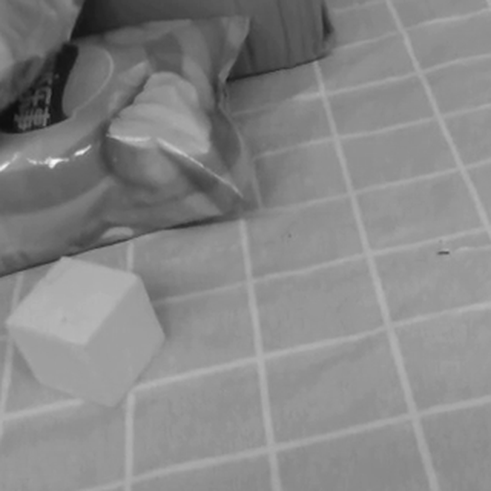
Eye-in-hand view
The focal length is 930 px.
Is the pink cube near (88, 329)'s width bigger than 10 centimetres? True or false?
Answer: false
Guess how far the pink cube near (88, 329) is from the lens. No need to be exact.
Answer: 31 centimetres
